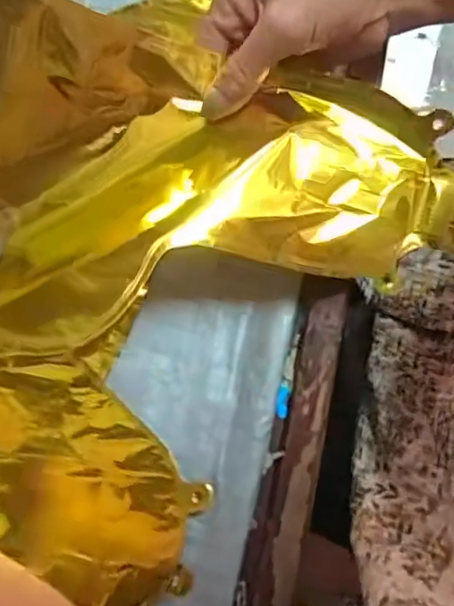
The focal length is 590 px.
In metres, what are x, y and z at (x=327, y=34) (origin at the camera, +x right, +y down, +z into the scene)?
(0.055, -0.147, 0.300)

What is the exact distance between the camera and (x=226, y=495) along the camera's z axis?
1.151 ft

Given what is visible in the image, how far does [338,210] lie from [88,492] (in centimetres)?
21.5

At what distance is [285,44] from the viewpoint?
298mm

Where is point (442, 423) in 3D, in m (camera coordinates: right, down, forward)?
(0.114, 0.061, 0.323)

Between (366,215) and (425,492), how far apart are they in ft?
0.473

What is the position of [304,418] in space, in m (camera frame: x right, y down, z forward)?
(0.044, 0.062, 0.345)

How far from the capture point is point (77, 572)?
1.141 feet

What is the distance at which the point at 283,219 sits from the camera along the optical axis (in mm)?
310

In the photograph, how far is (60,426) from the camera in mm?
362

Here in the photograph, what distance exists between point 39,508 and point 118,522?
46 millimetres

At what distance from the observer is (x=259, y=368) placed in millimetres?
353

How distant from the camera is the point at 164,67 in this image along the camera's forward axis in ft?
1.046

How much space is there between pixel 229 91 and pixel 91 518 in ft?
0.829

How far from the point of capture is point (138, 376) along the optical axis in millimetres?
365

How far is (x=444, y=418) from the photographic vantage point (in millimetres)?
322

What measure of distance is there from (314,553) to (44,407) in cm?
32.0

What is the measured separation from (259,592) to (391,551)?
0.295 ft
